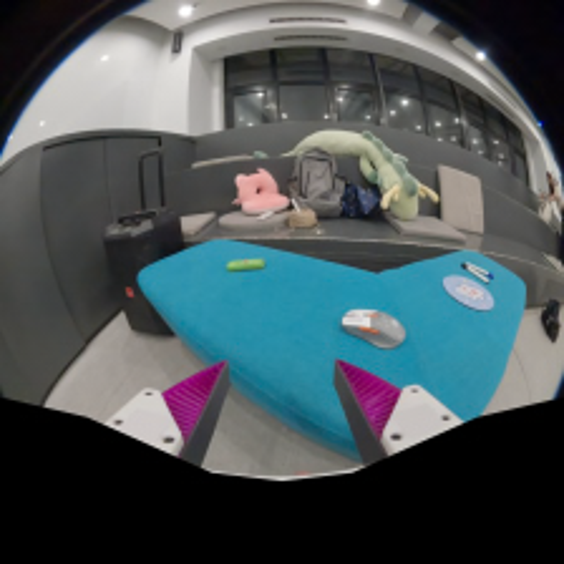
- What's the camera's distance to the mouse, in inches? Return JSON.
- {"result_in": 14.0}
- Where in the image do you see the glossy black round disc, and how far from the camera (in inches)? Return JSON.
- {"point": null, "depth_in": null}
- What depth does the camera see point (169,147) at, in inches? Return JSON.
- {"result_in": 54.6}
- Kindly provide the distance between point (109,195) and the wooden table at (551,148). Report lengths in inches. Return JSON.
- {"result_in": null}
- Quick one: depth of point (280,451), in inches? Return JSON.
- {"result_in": 20.9}
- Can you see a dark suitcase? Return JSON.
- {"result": true}
